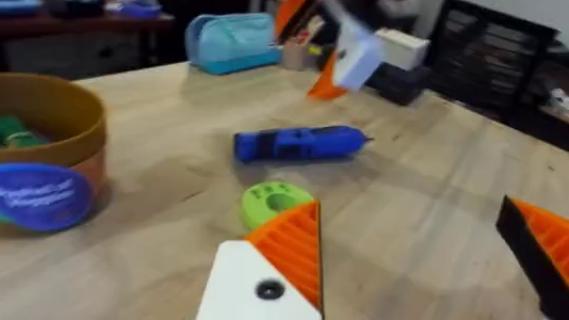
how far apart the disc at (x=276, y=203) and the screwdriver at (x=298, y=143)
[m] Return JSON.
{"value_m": 0.113}

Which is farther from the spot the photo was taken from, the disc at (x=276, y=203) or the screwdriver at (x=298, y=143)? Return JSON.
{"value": "screwdriver"}

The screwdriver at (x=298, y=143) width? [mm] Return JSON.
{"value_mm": 45}

